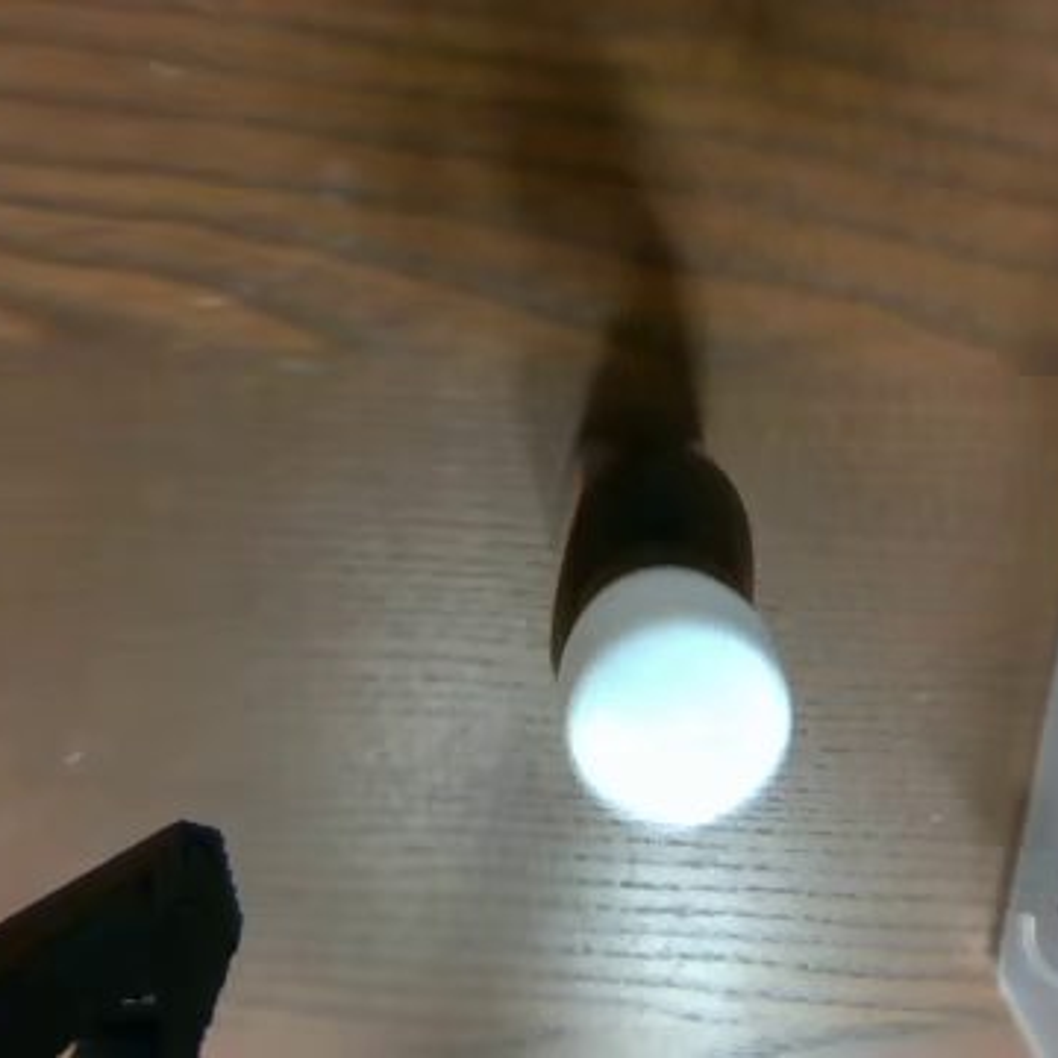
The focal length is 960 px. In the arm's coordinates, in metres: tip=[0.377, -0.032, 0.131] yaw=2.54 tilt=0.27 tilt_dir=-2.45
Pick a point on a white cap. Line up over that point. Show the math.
White cap: pixel (674, 689)
Going straight down, the gripper lands at: (605, 756)
Offset right in the picture ~ 0.009 m
Offset up in the picture ~ 0.008 m
Picture right, in the arm's axes = (cos(yaw), sin(yaw)) = (cos(2.54), sin(2.54)) = (-0.824, 0.566)
Picture up, in the arm's axes = (-sin(yaw), cos(yaw)) = (-0.566, -0.824)
Move = offset right * picture right + offset up * picture up = 0.009 * (-0.824, 0.566) + 0.008 * (-0.566, -0.824) = (-0.012, -0.001) m
New position = tip + move = (0.377, -0.032) + (-0.012, -0.001) = (0.365, -0.033) m
Distance to move = sqrt((-0.012)**2 + (-0.001)**2) = 0.012 m
Lined up before the move (within 0.02 m)? 0.012 < 0.02, so yes
